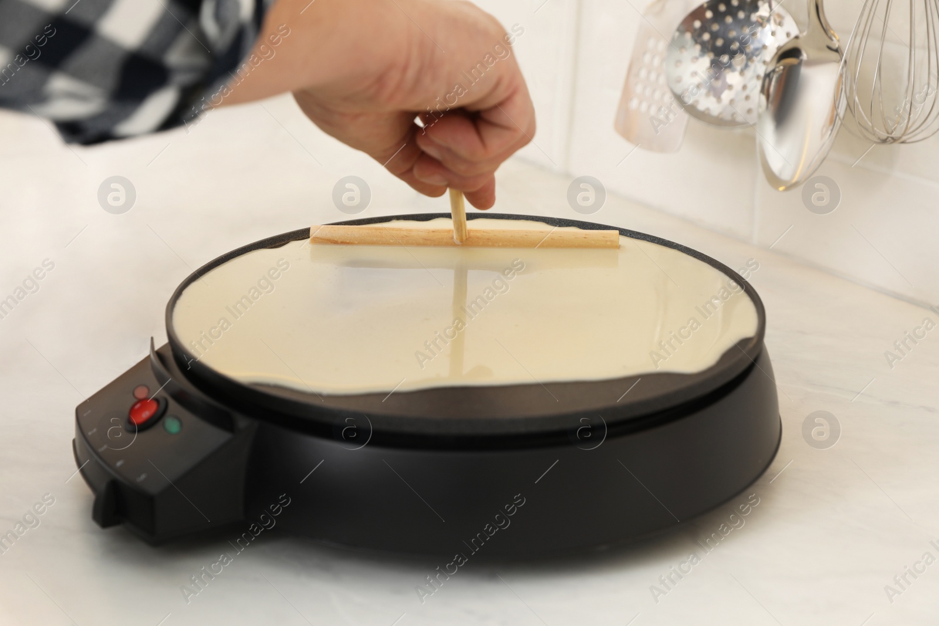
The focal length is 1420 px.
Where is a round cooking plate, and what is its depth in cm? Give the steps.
Pixel: (481, 402)
Opposite edges: (195, 378), (749, 369)
Size in the image = √((749 - 195)² + (378 - 369)²) = 554 px
Actual size ≈ 26.6 cm
Distance from the camera = focal length · actual size / size in the image = 1420 · 26.6 / 554 = 68.2 cm
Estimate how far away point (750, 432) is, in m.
0.731
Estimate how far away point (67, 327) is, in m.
0.948
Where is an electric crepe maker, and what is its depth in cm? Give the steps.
Pixel: (428, 450)
Opposite edges: (79, 456), (777, 445)
Size in the image = √((777 - 79)² + (456 - 445)²) = 698 px
Actual size ≈ 33.4 cm
Distance from the camera = focal length · actual size / size in the image = 1420 · 33.4 / 698 = 67.9 cm
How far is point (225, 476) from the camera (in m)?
0.683
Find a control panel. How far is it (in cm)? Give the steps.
Pixel: (162, 453)
Opposite edges: (103, 389), (228, 523)
Size in the image = √((228 - 103)² + (523 - 389)²) = 183 px
Actual size ≈ 8.9 cm
Distance from the camera = focal length · actual size / size in the image = 1420 · 8.9 / 183 = 69.1 cm
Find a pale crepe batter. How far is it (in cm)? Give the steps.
Pixel: (459, 313)
Opposite edges: (173, 317), (755, 308)
Size in the image = √((755 - 173)² + (317 - 308)²) = 582 px
Actual size ≈ 31.7 cm
Distance from the camera = focal length · actual size / size in the image = 1420 · 31.7 / 582 = 77.3 cm
